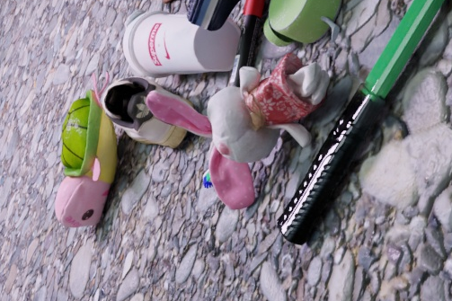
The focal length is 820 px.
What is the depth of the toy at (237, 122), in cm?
83.1
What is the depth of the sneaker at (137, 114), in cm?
114.5
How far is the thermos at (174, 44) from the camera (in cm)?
109.8
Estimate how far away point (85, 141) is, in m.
1.196
